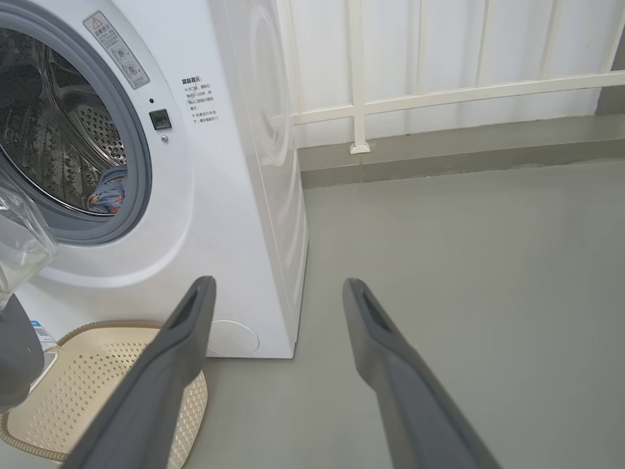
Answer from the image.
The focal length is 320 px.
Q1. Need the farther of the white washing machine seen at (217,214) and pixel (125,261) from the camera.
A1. pixel (125,261)

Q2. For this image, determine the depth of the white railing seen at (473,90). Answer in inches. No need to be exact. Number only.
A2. 42

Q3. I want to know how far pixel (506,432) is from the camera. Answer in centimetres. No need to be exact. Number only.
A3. 46

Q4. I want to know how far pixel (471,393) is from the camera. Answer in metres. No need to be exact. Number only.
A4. 0.50

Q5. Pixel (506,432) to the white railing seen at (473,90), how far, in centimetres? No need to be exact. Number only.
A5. 98

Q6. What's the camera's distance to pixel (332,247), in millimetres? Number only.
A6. 852

